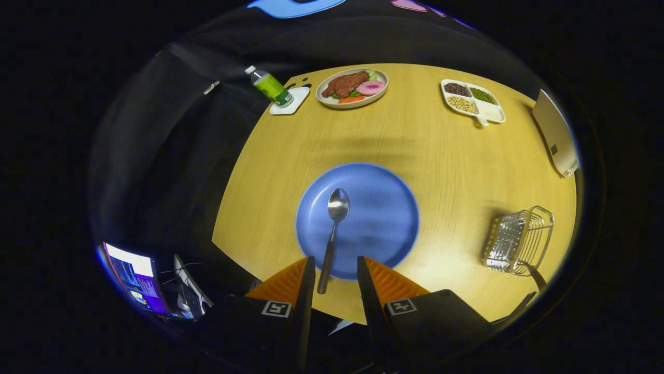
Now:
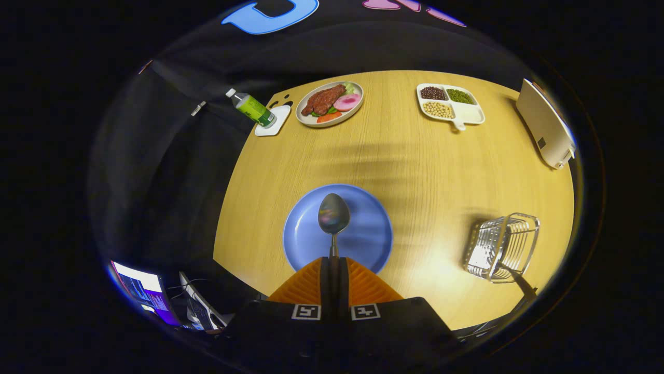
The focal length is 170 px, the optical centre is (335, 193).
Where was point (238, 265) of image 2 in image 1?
[238, 249]
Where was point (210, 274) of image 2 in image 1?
[207, 258]
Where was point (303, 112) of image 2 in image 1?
[323, 93]
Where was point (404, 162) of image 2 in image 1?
[428, 150]
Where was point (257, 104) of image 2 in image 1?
[275, 83]
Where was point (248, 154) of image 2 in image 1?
[260, 133]
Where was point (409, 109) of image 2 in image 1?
[433, 100]
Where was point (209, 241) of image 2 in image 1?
[210, 223]
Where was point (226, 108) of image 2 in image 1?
[240, 88]
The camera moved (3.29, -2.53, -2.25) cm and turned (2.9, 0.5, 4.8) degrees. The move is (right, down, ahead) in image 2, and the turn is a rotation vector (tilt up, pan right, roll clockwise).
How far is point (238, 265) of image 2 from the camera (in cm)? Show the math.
In image 1: (238, 249)
Lens distortion: too large to triangulate
Depth ≈ 38.3 cm
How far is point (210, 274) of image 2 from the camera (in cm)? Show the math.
In image 1: (207, 258)
Lens distortion: too large to triangulate
Depth ≈ 65.2 cm
